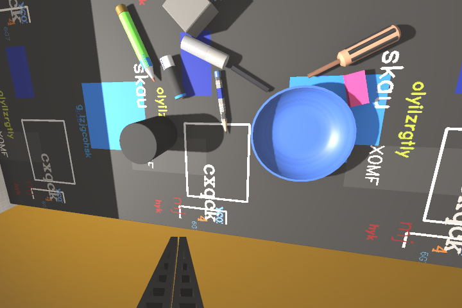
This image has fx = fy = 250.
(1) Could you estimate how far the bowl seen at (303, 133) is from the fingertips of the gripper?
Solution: About 286 millimetres.
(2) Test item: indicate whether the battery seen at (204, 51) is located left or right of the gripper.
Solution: Right.
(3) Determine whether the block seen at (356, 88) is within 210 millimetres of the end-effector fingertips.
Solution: No.
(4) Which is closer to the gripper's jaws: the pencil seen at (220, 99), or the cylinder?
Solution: The cylinder.
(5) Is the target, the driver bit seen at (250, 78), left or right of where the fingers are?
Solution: Right.
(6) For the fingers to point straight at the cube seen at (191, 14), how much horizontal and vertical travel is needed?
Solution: 0 millimetres to the right, then 130 millimetres up.
